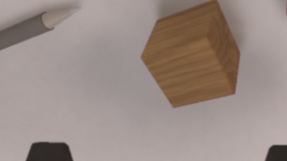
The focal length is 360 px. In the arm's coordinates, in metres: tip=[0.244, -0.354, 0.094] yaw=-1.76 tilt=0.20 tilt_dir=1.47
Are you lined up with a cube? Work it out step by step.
Cube: pixel (193, 55)
Going straight down, the gripper lands at: (193, 66)
Error right in the image: about 0.000 m
Error up in the image: about 0.005 m
Image right, in the arm's axes = (cos(yaw), sin(yaw)) = (cos(-1.76), sin(-1.76)) = (-0.188, -0.982)
Image up, in the arm's axes = (-sin(yaw), cos(yaw)) = (0.982, -0.188)
Move = error right * image right + error up * image up = 0.000 * (-0.188, -0.982) + 0.005 * (0.982, -0.188) = (0.005, -0.001) m
Target = tip + move = (0.244, -0.354) + (0.005, -0.001) = (0.249, -0.355) m
Distance to move = sqrt(0.005^2 + (-0.001)^2) = 0.005 m
Lined up (within 0.02 m)? 0.005 < 0.02, so yes
